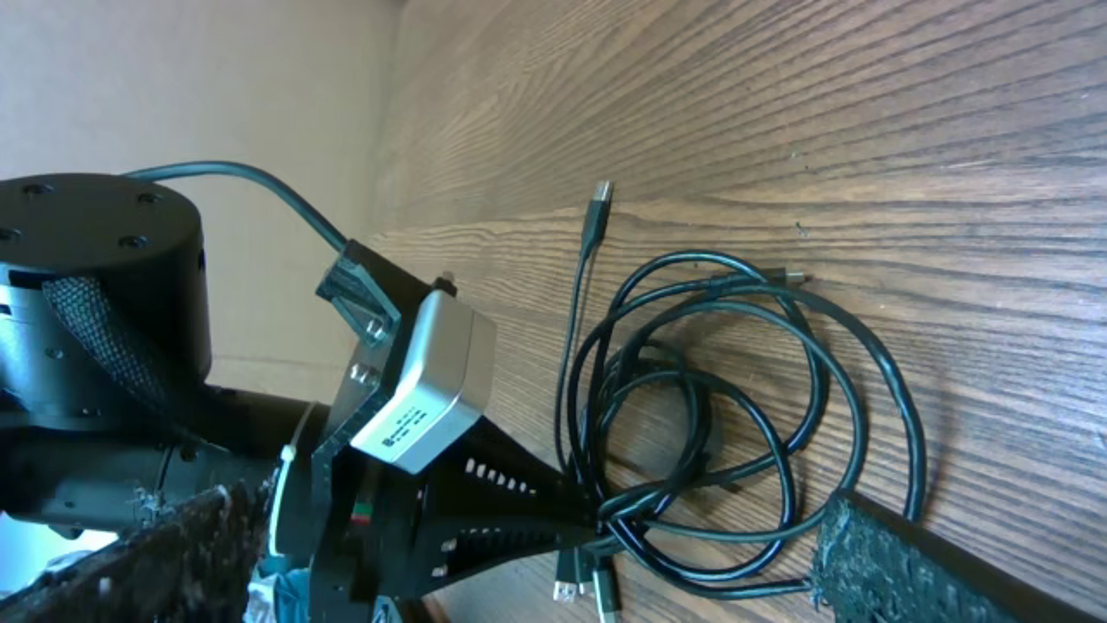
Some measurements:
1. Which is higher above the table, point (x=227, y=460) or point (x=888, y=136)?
Point (x=227, y=460)
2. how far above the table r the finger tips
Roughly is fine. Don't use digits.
One hundred fifty millimetres
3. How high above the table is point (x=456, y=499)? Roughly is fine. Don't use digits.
One hundred twenty millimetres
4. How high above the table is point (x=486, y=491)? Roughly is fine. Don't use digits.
One hundred seven millimetres
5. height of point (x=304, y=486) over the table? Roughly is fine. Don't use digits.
One hundred sixty-eight millimetres
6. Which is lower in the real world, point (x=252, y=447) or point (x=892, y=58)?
Point (x=892, y=58)
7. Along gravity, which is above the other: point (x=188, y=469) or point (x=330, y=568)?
Point (x=188, y=469)
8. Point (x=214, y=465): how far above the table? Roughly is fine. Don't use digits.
One hundred ninety-six millimetres
